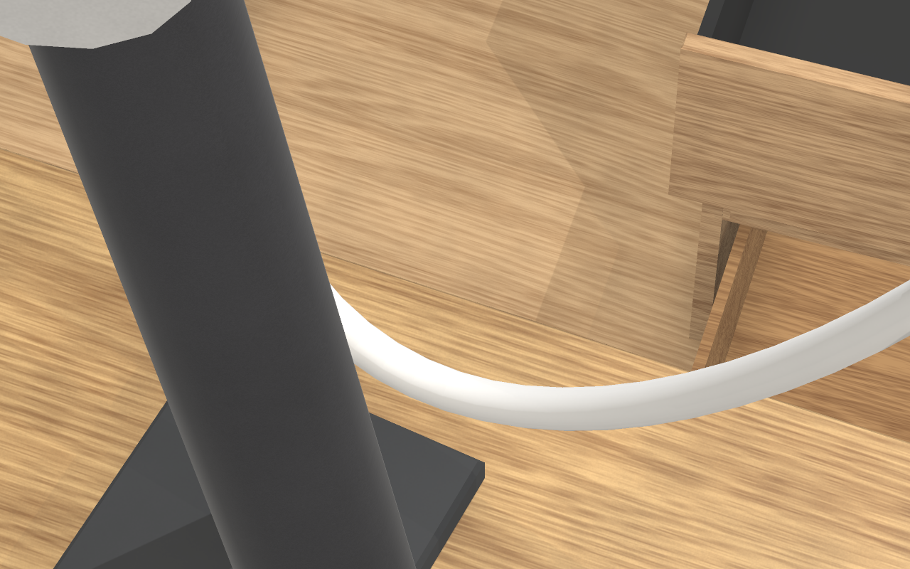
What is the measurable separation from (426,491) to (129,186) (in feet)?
1.81

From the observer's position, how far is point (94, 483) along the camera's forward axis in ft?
3.98

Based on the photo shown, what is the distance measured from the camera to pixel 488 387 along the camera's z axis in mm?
1044

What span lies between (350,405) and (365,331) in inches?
12.37

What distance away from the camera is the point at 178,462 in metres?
1.20

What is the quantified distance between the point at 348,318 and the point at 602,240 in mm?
1348

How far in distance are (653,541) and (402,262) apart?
1.19m

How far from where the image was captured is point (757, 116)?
175.9cm

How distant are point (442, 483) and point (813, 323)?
1.16m

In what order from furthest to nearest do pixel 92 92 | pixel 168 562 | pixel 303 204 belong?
pixel 168 562
pixel 303 204
pixel 92 92

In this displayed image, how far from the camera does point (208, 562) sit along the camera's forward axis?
46.27 inches

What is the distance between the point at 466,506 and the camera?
1202 mm

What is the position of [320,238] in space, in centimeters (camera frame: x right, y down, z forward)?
(-9.9, -3.4, 239.3)

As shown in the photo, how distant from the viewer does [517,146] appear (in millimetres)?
2442

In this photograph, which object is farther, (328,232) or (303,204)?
(328,232)

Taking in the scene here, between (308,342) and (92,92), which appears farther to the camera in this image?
(308,342)

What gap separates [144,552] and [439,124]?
1299 millimetres

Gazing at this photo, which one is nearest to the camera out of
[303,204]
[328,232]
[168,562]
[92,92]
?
[92,92]

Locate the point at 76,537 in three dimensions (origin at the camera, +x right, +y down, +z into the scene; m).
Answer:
(-0.137, 0.092, 1.182)

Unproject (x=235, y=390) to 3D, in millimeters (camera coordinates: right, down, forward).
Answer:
(-48, 23, 710)

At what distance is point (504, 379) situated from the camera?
48.78 inches

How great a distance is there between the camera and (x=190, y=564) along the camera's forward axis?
1175mm

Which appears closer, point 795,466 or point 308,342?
point 308,342
